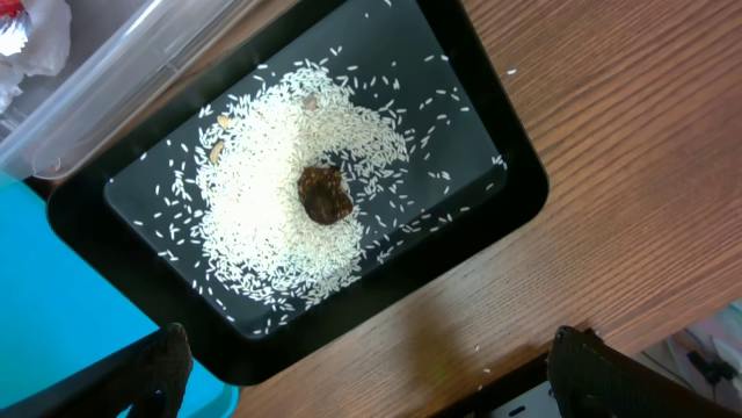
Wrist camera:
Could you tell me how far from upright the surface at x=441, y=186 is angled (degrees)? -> 89
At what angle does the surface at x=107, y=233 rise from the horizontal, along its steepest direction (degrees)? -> 83
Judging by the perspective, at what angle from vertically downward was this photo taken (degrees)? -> 22
